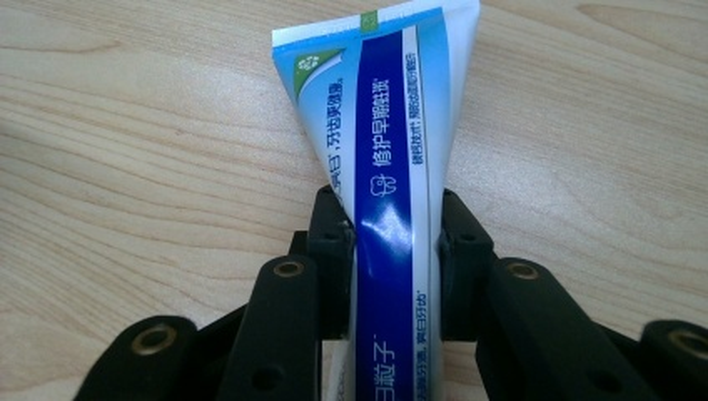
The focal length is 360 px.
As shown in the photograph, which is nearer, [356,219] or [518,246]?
[356,219]

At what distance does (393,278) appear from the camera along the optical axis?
0.08 m

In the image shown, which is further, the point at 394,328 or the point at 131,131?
the point at 131,131

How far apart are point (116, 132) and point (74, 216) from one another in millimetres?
31

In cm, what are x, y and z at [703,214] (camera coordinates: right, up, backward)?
(11.0, -0.4, -11.2)

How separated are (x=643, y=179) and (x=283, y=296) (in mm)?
119

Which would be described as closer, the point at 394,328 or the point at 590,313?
the point at 394,328

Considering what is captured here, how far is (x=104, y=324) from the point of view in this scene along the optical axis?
0.11 meters

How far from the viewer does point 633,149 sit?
117mm

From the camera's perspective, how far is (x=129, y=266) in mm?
116

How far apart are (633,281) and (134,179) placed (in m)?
0.16

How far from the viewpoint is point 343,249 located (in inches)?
3.10

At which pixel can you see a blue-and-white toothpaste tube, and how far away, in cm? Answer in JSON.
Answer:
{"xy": [393, 136], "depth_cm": 8.3}

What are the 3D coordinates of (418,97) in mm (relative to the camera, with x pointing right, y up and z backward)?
(15, 24, -84)

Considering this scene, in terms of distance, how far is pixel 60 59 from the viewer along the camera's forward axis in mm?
131

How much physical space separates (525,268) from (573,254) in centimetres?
4.9

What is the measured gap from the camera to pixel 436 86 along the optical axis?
0.08m

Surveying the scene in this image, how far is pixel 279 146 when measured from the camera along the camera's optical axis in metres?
0.12
